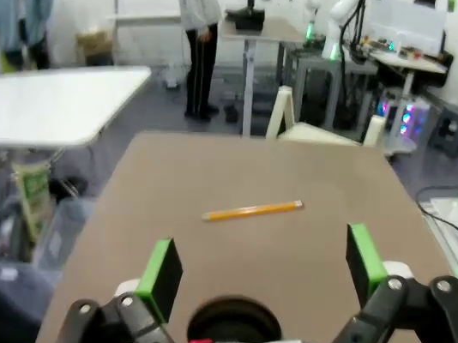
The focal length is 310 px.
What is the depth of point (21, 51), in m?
1.839
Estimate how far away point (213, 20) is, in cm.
206.4
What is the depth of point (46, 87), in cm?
95.2
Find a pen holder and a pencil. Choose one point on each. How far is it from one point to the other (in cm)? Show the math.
Pen holder: at (234, 321), depth ≈ 27.1 cm
Pencil: at (252, 212), depth ≈ 51.5 cm
Difference across the image ≈ 6.5 cm
Depth difference = 51.5 - 27.1 = 24.4 cm
Distance = sqrt(difference across the image^2 + depth difference^2) = sqrt(6.5^2 + 24.4^2) = 25.3 cm
